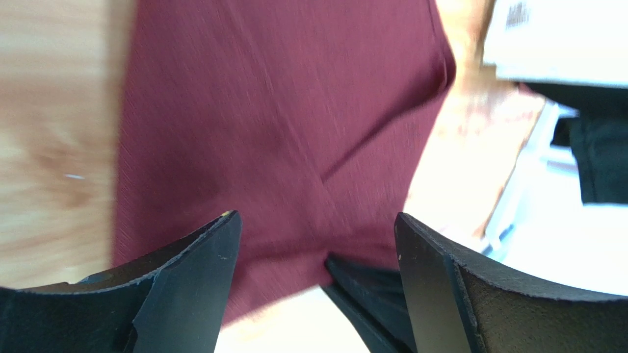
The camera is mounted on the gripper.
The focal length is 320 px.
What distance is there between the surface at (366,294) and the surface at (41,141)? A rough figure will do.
Approx. 182 millimeters
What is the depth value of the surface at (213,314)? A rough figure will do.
Approx. 111 millimeters
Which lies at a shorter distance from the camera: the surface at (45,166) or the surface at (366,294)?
The surface at (45,166)
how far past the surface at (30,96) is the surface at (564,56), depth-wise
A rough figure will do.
Approx. 178 millimeters
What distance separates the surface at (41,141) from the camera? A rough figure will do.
Approx. 111 millimeters
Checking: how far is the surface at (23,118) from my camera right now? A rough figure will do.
Approx. 106 millimeters
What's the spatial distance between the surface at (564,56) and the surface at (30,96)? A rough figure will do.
Approx. 374 millimeters
